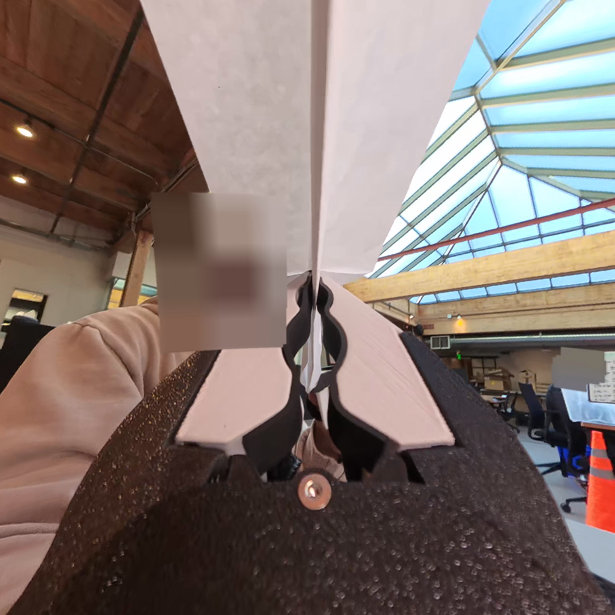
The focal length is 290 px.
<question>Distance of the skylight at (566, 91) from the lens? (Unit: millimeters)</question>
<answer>4253</answer>
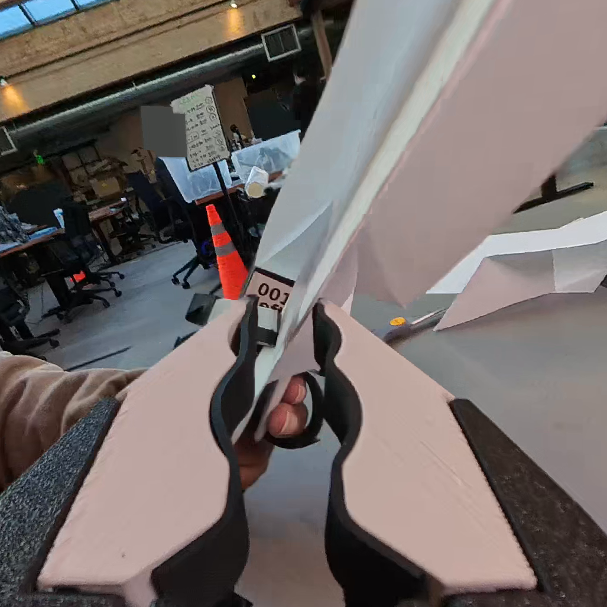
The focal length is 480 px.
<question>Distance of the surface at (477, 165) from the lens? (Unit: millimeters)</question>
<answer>102</answer>
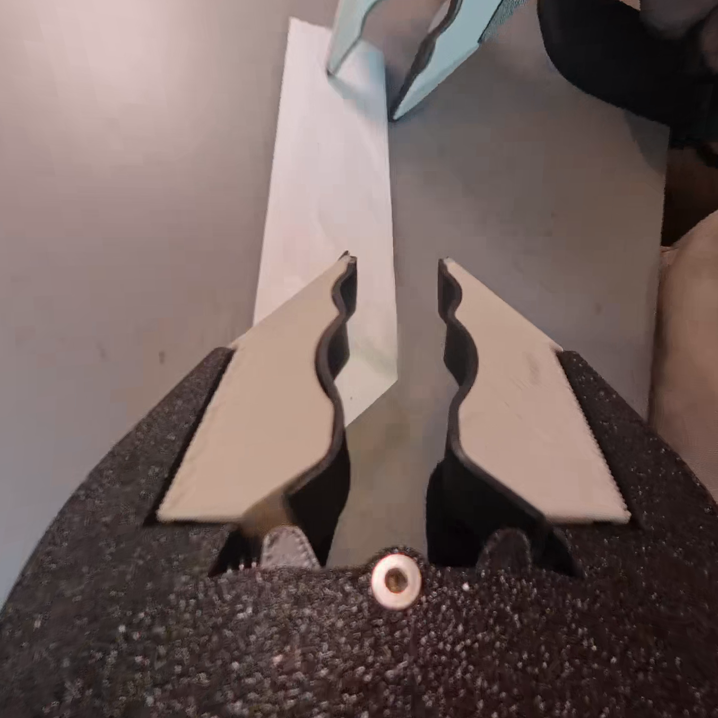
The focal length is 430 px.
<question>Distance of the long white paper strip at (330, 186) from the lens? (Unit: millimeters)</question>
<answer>232</answer>
